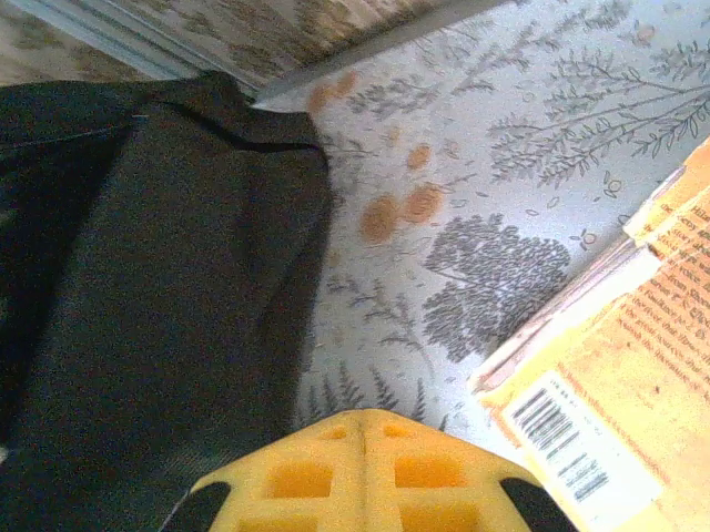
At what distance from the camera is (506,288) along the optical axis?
0.243 metres

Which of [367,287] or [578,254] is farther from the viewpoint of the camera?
[367,287]

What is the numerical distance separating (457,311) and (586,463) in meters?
0.108

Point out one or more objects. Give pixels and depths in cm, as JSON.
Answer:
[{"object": "loose orange book", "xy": [621, 376], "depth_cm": 17.2}]

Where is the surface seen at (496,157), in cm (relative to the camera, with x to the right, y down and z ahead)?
(8.6, -6.7, 26.8)

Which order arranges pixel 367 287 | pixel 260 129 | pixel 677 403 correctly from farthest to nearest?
pixel 367 287, pixel 260 129, pixel 677 403

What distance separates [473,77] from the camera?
11.74 inches

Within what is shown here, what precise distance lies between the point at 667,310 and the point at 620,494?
0.073 m

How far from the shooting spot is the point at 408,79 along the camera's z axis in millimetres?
346

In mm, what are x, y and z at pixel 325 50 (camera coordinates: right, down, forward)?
(-36, -236, 472)

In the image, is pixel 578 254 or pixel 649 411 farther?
pixel 578 254

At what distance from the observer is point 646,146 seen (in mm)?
208

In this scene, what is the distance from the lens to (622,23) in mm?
232

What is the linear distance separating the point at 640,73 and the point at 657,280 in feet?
0.386

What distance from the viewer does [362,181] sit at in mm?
356

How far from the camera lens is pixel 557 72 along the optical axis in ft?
0.828

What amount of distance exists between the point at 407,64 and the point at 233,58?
280 mm

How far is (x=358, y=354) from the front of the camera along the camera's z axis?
31.2 cm
